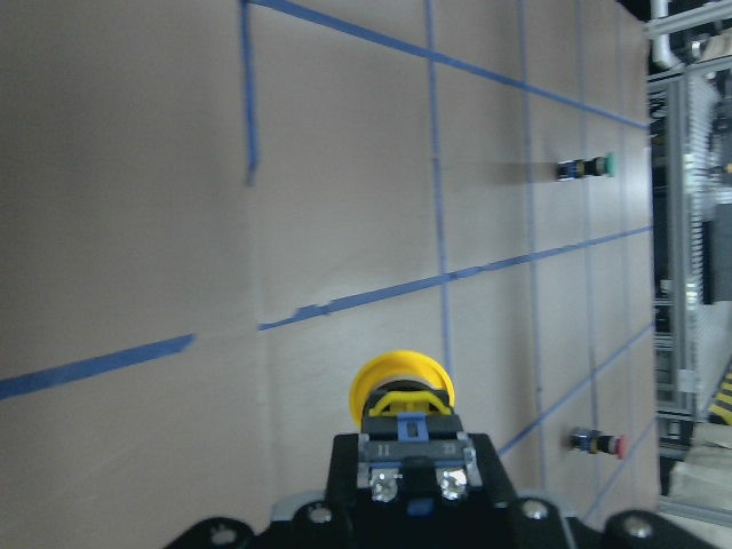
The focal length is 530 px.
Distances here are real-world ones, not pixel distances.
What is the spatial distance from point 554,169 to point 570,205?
0.085 m

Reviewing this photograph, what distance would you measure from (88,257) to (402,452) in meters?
0.240

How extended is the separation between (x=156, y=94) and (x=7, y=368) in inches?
7.11

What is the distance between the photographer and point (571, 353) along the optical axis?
88.3cm

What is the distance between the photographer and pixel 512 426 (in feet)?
2.334

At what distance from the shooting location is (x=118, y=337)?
1.021ft

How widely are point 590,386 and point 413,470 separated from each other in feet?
3.047

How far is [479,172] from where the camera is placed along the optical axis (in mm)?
651

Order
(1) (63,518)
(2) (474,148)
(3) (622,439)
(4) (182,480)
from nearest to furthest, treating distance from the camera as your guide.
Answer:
1. (1) (63,518)
2. (4) (182,480)
3. (2) (474,148)
4. (3) (622,439)

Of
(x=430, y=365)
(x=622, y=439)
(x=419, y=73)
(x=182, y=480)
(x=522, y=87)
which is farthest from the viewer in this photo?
(x=622, y=439)

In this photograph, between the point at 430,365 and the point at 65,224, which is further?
the point at 65,224

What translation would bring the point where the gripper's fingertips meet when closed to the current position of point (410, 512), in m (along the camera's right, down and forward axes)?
(-0.003, -0.004, -0.039)

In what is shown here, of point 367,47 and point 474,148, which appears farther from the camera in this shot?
point 474,148

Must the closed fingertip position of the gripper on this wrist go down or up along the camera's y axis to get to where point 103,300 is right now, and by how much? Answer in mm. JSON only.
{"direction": "up", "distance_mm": 43}

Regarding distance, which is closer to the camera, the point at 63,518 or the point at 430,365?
the point at 430,365

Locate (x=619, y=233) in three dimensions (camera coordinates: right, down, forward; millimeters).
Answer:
(520, -83, 1108)

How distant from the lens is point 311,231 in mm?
433

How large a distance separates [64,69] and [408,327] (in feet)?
1.184

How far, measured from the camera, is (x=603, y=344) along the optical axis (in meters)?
1.014

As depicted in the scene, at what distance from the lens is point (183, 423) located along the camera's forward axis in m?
0.342

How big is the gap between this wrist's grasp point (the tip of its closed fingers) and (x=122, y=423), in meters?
0.222

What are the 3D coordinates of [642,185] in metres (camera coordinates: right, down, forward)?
(0.647, -0.210, 1.262)

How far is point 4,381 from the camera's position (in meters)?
0.267

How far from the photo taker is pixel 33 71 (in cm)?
27.9

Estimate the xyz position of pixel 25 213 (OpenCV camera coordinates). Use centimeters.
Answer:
(-18.1, -3.2, 27.6)

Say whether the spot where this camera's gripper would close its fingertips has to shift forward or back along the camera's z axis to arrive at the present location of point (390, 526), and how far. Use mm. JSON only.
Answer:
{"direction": "back", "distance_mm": 40}
